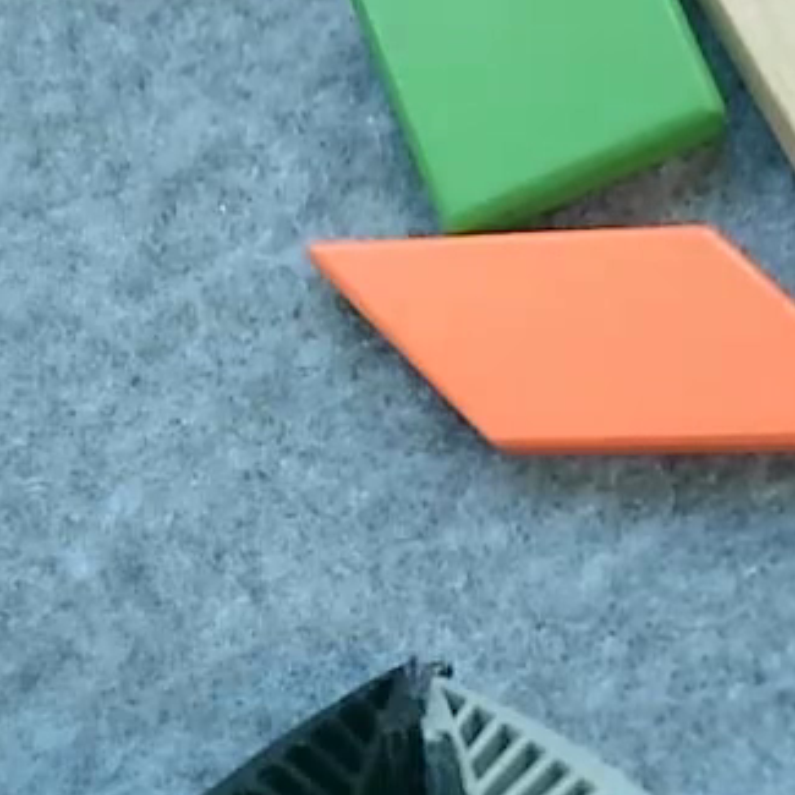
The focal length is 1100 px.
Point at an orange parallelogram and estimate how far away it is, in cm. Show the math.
Location: (615, 338)
Endpoints: (618, 231), (618, 451)
Apparent size = 451 - 231 = 220 px
Physical size ≈ 2.5 cm
Depth = focal length × physical size / apparent size = 1100 × 2.5 / 220 = 12.5 cm
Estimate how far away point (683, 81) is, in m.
0.12
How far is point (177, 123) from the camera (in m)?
0.15
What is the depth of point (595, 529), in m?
0.13
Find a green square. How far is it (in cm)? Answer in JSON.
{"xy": [544, 67], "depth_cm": 12.7}
